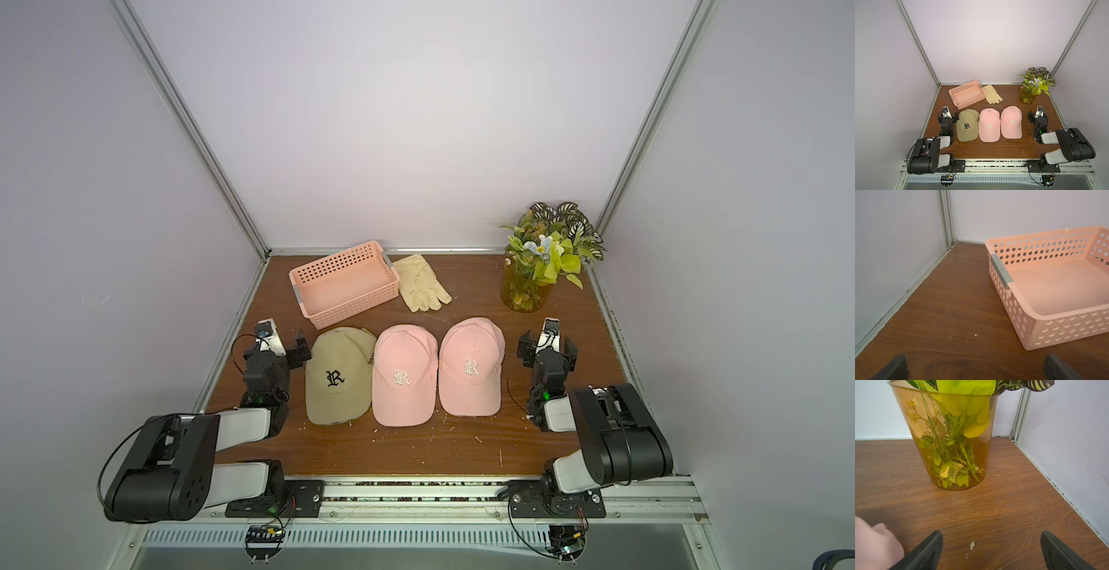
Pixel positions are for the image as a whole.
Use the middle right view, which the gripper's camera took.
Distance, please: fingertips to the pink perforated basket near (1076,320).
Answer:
0.150 metres
